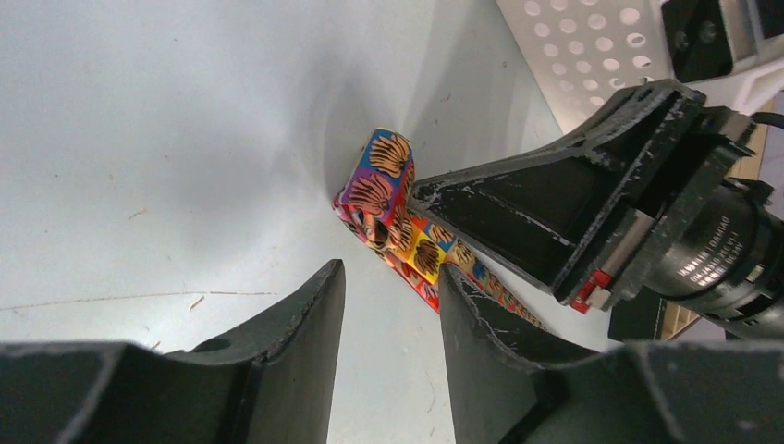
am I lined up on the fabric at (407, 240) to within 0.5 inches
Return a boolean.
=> False
